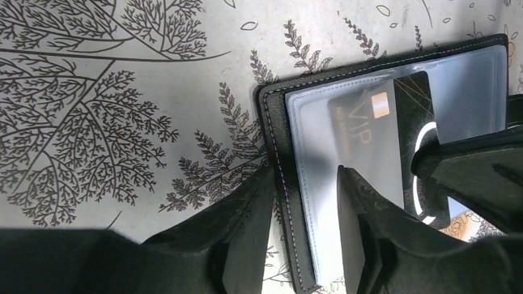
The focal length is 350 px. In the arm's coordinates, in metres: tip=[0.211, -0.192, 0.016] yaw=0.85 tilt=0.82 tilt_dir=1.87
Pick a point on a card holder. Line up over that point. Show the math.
Card holder: at (273, 93)
Spot straight below the gripper: (300, 171)
Gap right in the image ≈ -0.012 m
Gap up in the image ≈ 0.035 m
Image right, in the arm's axes = (cos(yaw), sin(yaw)) = (cos(0.85), sin(0.85)) = (0.660, 0.751)
Image up, in the arm's axes = (-sin(yaw), cos(yaw)) = (-0.751, 0.660)
Move = gap right * image right + gap up * image up = -0.012 * (0.660, 0.751) + 0.035 * (-0.751, 0.660) = (-0.034, 0.014) m
Target = tip + move = (0.211, -0.192) + (-0.034, 0.014) = (0.177, -0.178) m
Distance to move = sqrt((-0.034)^2 + 0.014^2) = 0.037 m
Lined up before the move (within 0.02 m)? 0.037 >= 0.02, so no
